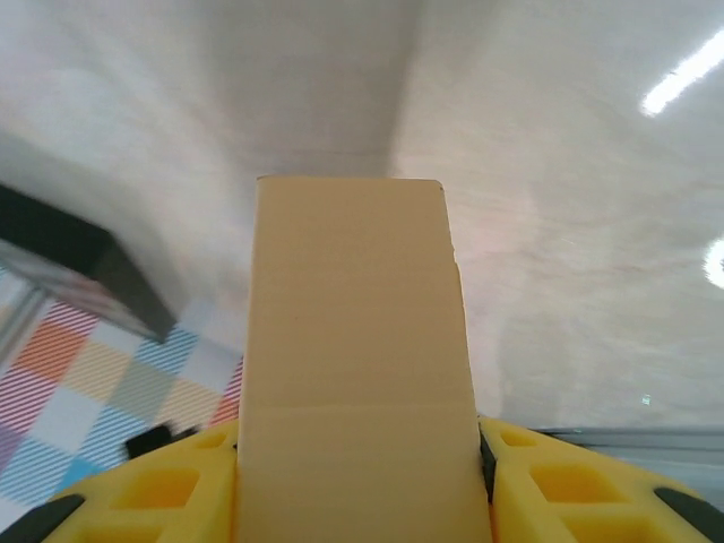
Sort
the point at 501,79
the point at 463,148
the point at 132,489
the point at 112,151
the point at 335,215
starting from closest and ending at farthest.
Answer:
the point at 132,489 → the point at 335,215 → the point at 501,79 → the point at 463,148 → the point at 112,151

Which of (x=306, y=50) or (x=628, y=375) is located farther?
(x=628, y=375)

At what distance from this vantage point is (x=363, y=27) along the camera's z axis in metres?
0.112

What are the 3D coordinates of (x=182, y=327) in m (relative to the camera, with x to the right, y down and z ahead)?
(-0.294, 0.092, 0.747)

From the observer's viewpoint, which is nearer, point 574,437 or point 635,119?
point 635,119

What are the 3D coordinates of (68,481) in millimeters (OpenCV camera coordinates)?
(-465, 336, 710)

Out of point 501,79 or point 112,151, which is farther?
point 112,151

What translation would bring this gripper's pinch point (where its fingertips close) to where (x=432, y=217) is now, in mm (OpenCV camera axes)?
(14, -47, 0)

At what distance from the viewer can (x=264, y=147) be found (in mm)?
178

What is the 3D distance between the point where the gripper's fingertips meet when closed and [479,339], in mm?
203

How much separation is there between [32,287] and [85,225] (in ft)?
1.765

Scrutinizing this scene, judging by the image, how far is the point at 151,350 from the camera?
2.627ft

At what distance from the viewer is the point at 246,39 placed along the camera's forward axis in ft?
0.426

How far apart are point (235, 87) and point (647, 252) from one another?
0.151 m

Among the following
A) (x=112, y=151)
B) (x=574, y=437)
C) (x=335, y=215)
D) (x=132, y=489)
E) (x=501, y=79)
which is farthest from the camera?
(x=574, y=437)

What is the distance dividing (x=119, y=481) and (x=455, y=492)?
5.1 cm

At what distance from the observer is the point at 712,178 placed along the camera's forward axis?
11.4cm

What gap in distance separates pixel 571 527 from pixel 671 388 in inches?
9.28

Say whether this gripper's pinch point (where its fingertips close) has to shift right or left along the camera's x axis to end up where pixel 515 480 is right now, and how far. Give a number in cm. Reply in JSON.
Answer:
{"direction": "right", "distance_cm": 2.1}

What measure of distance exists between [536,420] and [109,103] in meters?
0.414

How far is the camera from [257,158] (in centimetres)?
18.7

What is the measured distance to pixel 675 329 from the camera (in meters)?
0.185

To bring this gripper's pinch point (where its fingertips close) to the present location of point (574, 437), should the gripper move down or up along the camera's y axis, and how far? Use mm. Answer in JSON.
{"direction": "down", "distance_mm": 123}

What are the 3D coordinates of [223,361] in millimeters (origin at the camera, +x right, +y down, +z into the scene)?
(-245, 163, 815)

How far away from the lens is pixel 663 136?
0.108 meters

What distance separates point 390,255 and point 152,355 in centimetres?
81.8

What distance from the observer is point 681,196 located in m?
0.123
